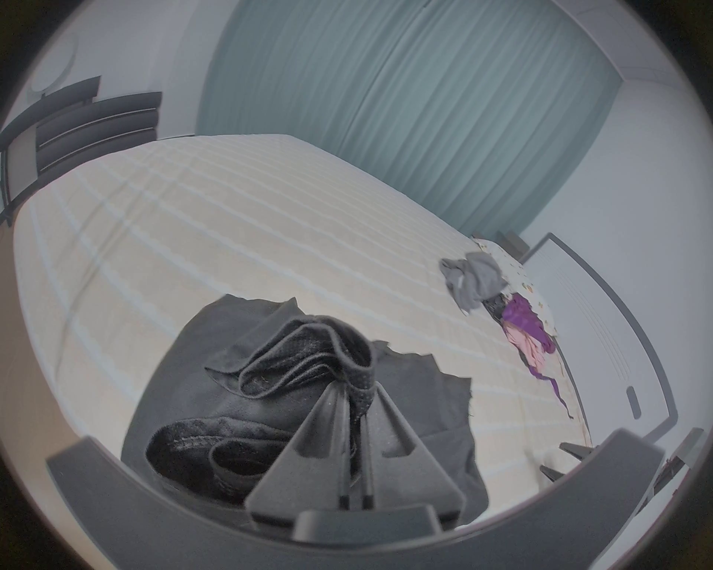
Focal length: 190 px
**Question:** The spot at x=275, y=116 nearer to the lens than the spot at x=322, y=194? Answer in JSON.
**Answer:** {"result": false}

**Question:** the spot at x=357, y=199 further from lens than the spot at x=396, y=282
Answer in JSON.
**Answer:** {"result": true}

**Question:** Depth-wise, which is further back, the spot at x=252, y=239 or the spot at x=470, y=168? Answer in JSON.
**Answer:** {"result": "spot at x=470, y=168"}

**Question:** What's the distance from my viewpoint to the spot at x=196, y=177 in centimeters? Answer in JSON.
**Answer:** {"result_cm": 33.1}

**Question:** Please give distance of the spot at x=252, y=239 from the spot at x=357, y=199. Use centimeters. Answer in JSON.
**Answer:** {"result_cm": 46.7}

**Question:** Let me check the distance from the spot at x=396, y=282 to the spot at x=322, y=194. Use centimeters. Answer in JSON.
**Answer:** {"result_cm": 35.7}

